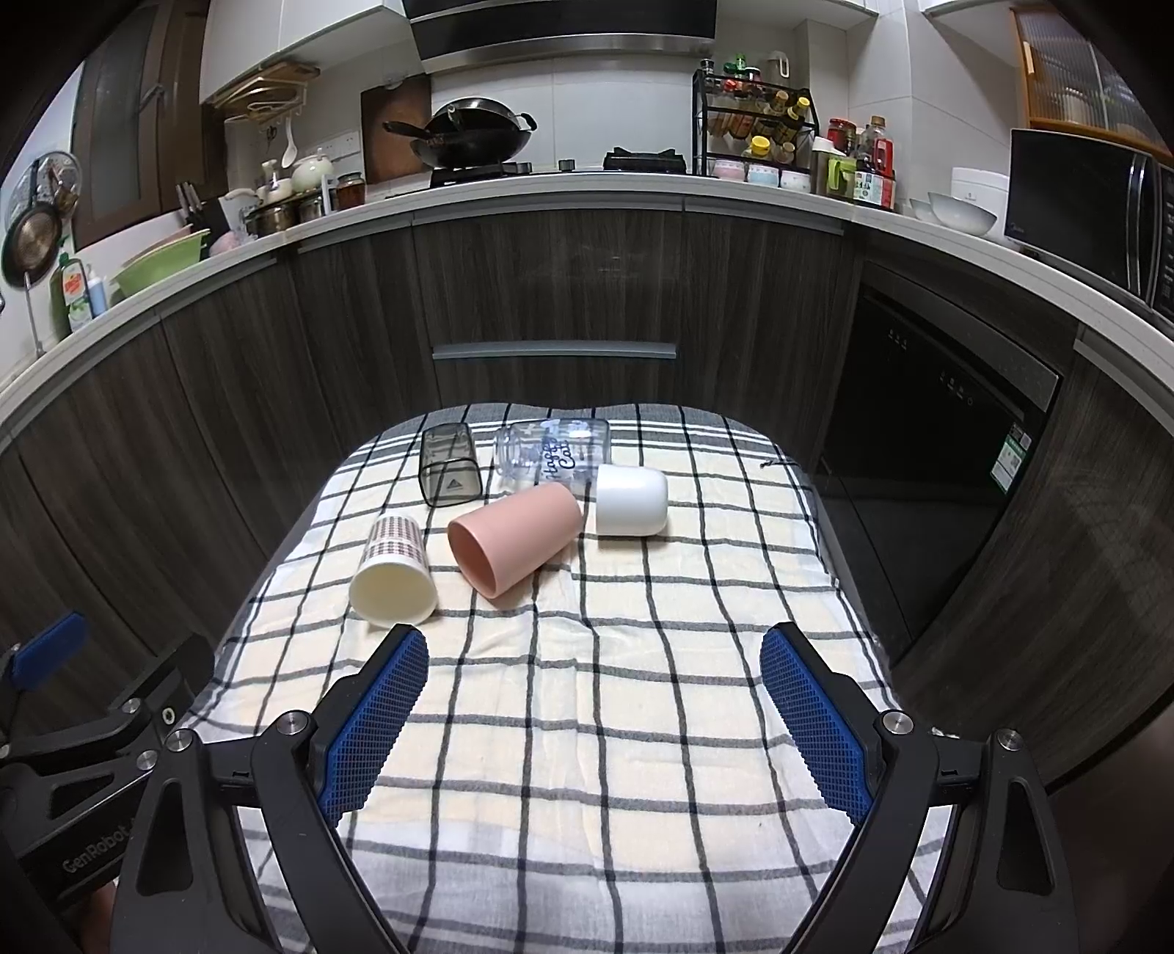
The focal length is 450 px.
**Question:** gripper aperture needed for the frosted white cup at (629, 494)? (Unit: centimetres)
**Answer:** about 7 centimetres

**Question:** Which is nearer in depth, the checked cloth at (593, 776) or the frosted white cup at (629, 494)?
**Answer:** the checked cloth

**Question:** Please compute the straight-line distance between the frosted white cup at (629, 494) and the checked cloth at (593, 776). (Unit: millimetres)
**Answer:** about 239 millimetres

